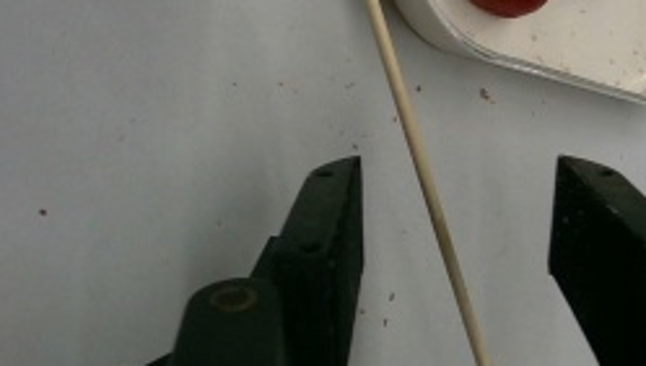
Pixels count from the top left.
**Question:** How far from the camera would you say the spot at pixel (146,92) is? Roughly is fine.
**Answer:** 5in

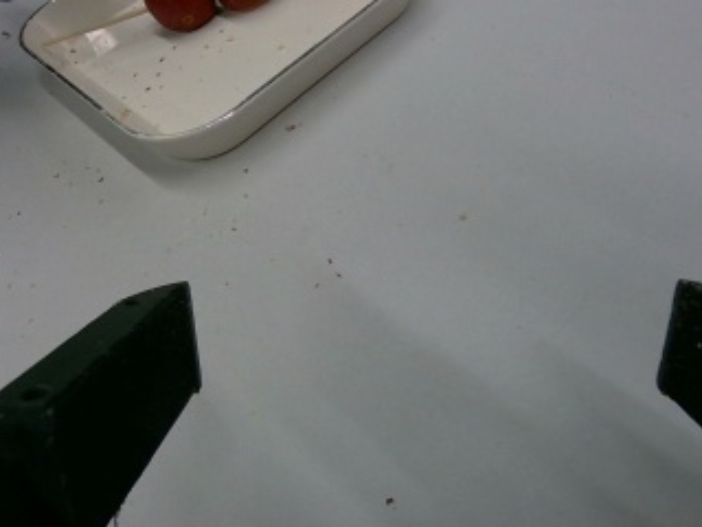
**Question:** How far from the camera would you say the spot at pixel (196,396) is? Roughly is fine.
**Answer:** 5in

